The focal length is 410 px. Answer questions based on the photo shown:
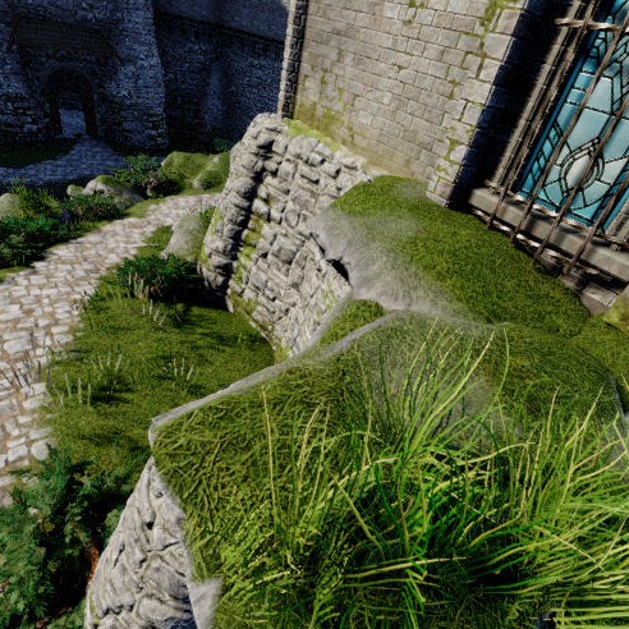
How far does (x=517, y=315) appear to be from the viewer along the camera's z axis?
4598mm

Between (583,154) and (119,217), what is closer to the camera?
(583,154)

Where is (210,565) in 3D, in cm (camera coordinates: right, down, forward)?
(-45, 109, 168)

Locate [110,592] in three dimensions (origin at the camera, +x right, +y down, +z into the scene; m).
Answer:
(-1.83, 2.51, 3.46)

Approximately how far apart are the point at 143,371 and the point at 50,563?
11.9 ft

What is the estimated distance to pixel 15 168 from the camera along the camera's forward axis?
23384 millimetres

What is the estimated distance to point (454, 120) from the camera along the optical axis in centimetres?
588

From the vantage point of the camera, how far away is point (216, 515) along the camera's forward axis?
1.85m

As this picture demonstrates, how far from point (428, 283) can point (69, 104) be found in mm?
41004

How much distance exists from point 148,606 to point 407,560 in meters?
2.56

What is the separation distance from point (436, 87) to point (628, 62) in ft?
8.08

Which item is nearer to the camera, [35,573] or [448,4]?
[35,573]

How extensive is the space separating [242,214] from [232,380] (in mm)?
4047

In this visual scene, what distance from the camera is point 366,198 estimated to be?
5.94 metres

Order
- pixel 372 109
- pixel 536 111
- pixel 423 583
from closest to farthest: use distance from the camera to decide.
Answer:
pixel 423 583, pixel 536 111, pixel 372 109

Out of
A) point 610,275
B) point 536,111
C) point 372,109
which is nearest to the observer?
point 610,275

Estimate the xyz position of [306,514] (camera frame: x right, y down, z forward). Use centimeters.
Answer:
(-4, 95, 185)

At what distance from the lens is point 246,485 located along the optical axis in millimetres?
1992

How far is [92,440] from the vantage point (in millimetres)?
6661

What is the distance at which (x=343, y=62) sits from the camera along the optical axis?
7.89m

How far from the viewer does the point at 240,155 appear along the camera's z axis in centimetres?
972

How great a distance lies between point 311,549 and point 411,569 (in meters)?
0.52

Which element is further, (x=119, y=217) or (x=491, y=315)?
(x=119, y=217)
